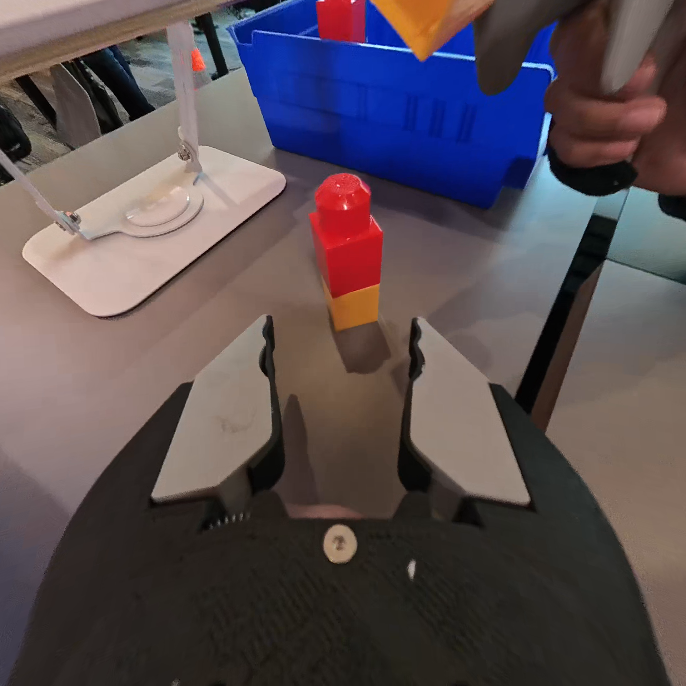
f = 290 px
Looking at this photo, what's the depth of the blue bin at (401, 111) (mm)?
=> It's 238 mm away.
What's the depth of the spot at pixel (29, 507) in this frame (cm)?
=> Maybe 16.1 cm.
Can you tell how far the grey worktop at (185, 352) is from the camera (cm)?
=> Roughly 20.7 cm.
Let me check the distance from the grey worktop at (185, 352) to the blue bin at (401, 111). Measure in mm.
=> Roughly 257 mm.
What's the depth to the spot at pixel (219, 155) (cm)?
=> It's 34.0 cm away.
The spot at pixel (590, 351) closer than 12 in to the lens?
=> yes
